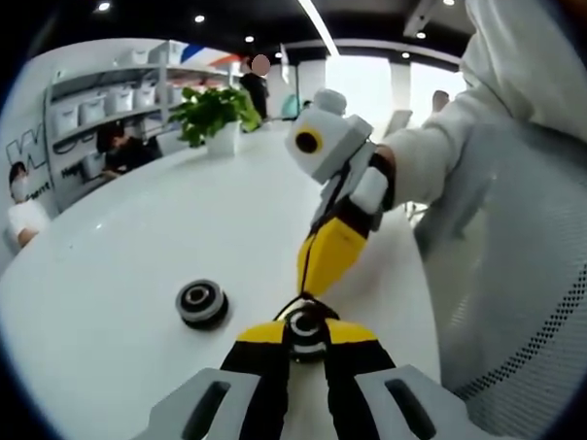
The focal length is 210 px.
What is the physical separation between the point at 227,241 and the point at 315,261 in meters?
0.15

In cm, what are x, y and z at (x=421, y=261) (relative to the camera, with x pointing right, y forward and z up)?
(13.6, 18.7, -4.4)

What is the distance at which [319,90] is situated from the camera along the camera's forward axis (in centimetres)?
17.9

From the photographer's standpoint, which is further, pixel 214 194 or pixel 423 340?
pixel 214 194

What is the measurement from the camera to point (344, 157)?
184mm

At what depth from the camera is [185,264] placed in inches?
8.04

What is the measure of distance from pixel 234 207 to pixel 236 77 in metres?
3.68

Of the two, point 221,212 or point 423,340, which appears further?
point 221,212

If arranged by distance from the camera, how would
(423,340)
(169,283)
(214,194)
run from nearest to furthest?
(423,340) < (169,283) < (214,194)

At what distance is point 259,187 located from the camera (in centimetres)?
39.5

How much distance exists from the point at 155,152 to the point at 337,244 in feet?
5.51

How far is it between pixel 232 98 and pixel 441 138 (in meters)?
0.69

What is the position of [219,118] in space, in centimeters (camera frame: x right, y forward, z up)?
(-26.4, 63.1, 36.0)

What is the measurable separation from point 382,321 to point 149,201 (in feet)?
1.62

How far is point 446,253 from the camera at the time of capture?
0.611ft

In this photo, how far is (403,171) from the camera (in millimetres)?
190

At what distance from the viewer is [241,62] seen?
3.19m

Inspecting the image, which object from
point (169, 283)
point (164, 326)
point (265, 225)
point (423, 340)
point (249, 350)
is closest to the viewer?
point (249, 350)

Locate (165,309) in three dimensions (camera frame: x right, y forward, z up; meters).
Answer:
(-0.118, 0.149, -0.080)

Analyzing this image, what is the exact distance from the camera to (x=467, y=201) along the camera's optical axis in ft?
0.58

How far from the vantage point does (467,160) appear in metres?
0.18

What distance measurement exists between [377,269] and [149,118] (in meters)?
2.99

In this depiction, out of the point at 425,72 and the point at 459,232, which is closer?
the point at 459,232
